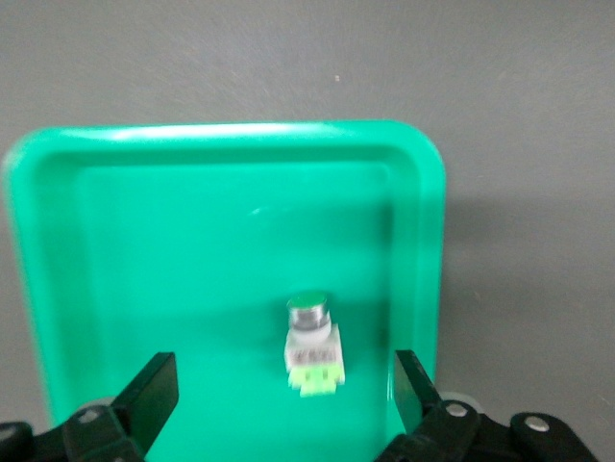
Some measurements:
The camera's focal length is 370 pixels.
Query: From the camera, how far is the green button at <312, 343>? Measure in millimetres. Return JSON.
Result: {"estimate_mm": 243}
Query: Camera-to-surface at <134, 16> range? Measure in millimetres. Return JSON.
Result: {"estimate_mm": 229}
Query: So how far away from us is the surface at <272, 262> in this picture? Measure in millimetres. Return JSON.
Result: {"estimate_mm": 260}
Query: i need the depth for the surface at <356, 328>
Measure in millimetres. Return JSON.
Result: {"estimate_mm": 269}
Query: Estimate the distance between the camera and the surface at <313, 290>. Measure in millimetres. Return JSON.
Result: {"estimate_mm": 264}
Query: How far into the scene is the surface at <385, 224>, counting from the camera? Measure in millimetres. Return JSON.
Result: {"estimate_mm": 252}
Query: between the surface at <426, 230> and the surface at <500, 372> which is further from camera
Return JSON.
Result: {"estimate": "surface at <500, 372>"}
